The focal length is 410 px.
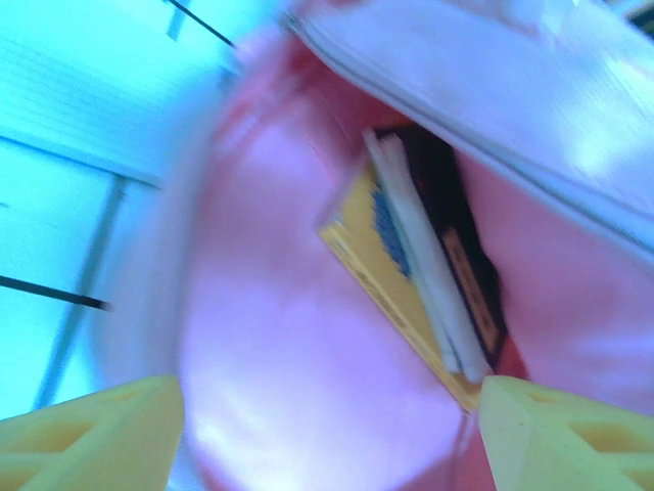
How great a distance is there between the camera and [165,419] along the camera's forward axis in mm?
87

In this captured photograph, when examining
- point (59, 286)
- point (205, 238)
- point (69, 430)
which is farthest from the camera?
point (205, 238)

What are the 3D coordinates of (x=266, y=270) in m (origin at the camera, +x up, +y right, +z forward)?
(-0.013, -0.034, 0.237)

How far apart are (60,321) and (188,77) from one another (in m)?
0.163

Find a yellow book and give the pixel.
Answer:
[393, 297]

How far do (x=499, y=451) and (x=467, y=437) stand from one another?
0.255 meters

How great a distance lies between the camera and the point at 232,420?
207 mm

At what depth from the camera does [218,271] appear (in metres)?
0.221

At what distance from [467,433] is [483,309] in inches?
3.86

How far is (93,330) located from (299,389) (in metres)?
0.114

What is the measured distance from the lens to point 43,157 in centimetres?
18.6

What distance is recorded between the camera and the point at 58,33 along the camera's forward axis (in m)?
0.205

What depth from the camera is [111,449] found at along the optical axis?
67 millimetres

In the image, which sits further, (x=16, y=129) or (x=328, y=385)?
(x=328, y=385)

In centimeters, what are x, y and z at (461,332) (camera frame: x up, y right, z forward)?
(-5.9, 9.4, 27.8)

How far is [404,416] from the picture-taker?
282 mm

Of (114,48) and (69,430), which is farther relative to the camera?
(114,48)

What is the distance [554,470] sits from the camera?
0.065m
